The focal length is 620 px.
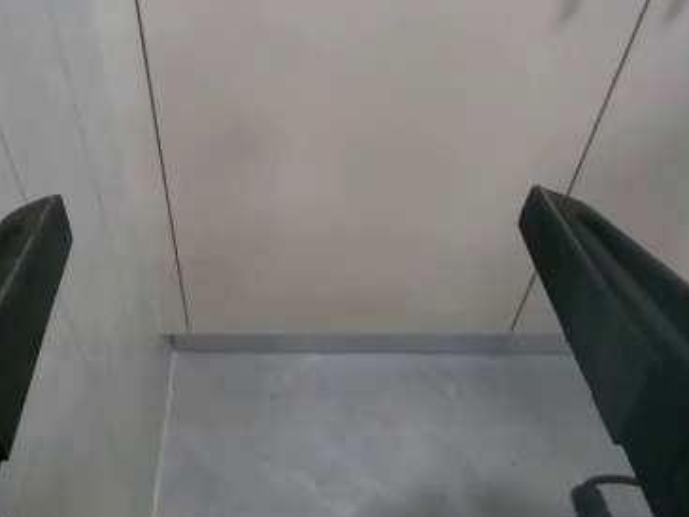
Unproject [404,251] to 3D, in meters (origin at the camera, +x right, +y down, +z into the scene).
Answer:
(0.062, -0.007, 0.684)

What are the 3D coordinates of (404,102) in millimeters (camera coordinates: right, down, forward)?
(50, -135, 544)

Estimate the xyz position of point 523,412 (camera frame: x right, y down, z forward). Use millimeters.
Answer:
(230, 201, 854)

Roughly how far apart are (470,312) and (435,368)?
147 millimetres

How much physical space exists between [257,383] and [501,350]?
0.348m

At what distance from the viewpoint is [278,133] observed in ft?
1.799

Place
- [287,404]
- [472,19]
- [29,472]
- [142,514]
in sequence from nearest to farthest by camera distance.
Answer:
[29,472]
[472,19]
[142,514]
[287,404]

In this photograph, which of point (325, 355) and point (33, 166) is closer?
point (33, 166)

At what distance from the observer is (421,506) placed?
749 millimetres

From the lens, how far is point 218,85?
50.3cm

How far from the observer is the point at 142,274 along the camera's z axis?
0.617 meters

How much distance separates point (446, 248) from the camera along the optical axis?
687mm

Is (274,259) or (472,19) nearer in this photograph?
(472,19)

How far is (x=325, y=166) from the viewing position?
1.919ft

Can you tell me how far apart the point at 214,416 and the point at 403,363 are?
27.3 cm

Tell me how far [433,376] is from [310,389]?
171 millimetres

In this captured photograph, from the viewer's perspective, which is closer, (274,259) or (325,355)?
(274,259)

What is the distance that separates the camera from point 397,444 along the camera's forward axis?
799mm

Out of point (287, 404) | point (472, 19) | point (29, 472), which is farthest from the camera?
point (287, 404)

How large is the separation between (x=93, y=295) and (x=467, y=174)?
1.206 ft

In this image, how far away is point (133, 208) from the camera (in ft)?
1.906

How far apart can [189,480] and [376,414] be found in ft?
0.832

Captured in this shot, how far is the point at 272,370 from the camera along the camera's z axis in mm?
856
